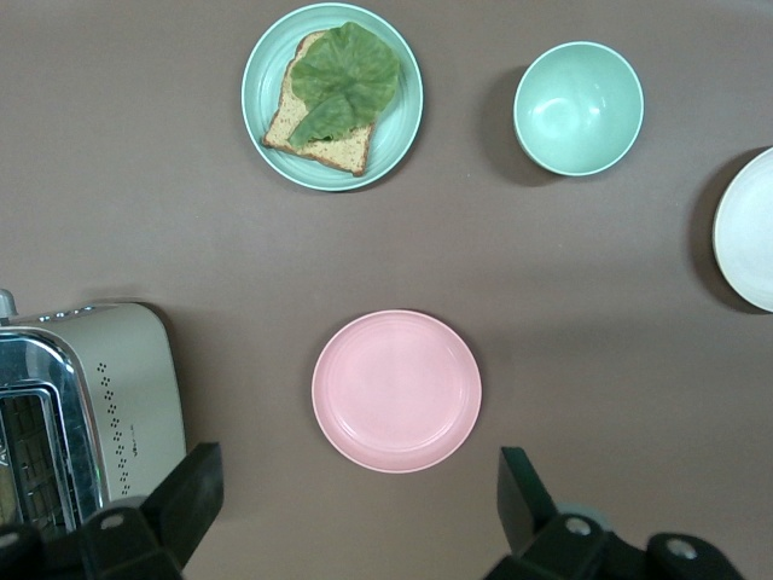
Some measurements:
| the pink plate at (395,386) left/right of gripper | right |
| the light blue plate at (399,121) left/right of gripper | right |
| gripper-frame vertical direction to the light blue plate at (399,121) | up |
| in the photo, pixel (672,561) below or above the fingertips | below |
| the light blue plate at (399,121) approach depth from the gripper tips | 38.2 centimeters |
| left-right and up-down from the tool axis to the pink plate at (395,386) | 1.6 centimeters to the right, then 8.3 centimeters down |
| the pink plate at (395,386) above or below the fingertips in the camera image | above |
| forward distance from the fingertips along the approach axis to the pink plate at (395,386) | 39.9 centimeters |
